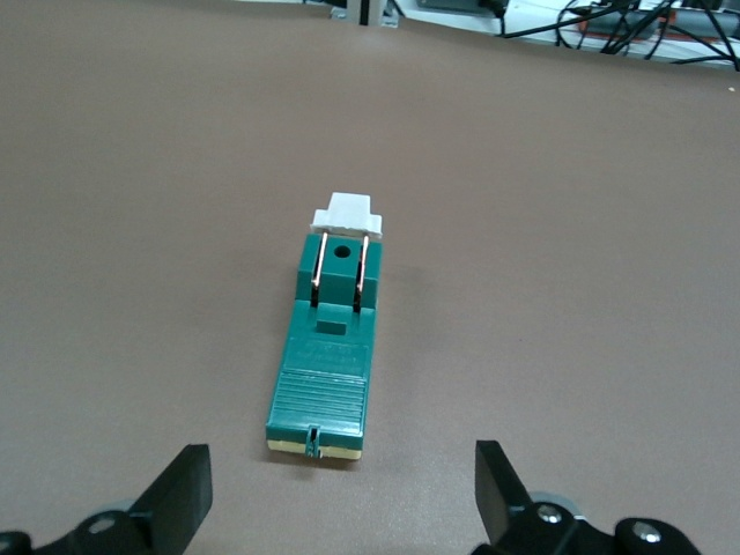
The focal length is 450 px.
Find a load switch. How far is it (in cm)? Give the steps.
Position in the image: (330, 335)
Edges: (312, 457), (340, 192)
Size in pixels = √((340 − 312)² + (457 − 192)²) = 266 px
Physical size ≈ 14.2 cm
Distance = focal length × physical size / size in pixels = 450 × 14.2 / 266 = 24.0 cm
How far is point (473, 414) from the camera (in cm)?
23.3
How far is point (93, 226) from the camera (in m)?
0.290
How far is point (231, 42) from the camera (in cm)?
46.4
